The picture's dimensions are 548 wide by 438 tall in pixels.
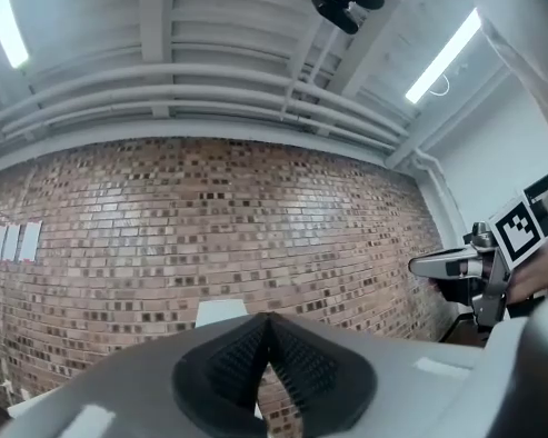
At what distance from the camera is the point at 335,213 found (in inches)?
54.18

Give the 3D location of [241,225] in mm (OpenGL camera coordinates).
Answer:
(-207, -39, -1064)

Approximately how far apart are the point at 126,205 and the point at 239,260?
0.83 m

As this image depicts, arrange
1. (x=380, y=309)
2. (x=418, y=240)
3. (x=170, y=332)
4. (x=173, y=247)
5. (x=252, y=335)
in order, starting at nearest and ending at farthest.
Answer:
1. (x=252, y=335)
2. (x=170, y=332)
3. (x=173, y=247)
4. (x=380, y=309)
5. (x=418, y=240)

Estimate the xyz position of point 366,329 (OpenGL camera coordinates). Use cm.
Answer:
(68.9, -80.3, -100.5)

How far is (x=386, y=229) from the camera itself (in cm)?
153.5

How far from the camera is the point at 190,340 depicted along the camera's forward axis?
2.49 inches

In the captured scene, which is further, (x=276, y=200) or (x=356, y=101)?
(x=356, y=101)

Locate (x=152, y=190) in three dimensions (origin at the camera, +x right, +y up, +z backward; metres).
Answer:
(-0.807, 0.201, -0.969)

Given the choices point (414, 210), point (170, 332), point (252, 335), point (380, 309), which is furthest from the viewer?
point (414, 210)

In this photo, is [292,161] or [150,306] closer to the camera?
[150,306]

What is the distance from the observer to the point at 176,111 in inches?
57.52

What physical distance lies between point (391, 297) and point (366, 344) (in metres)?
1.63

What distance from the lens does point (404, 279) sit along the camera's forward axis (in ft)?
4.39

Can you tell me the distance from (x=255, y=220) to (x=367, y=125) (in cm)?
167.1

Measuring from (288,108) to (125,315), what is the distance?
215.0 centimetres

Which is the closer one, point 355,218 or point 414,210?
point 355,218

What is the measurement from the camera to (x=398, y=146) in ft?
6.52

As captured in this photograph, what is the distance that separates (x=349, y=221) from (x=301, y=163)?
67.6 cm

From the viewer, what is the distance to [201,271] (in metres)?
0.86

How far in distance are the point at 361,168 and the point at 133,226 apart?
88.77 inches

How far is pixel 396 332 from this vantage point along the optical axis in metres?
1.06

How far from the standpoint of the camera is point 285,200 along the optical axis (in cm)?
126.4
